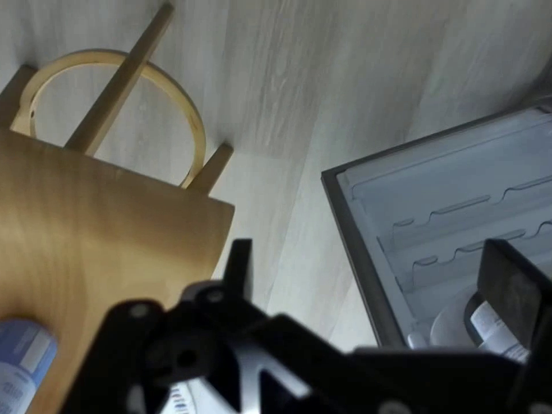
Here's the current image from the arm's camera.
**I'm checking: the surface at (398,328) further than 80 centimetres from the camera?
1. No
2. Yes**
1. No

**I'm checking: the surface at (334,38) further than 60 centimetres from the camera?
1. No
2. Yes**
2. Yes

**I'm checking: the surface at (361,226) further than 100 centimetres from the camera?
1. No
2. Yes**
1. No

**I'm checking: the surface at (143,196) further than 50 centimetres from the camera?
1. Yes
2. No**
2. No

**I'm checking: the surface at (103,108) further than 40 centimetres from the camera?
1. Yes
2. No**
1. Yes

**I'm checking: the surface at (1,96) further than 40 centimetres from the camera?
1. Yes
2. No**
1. Yes

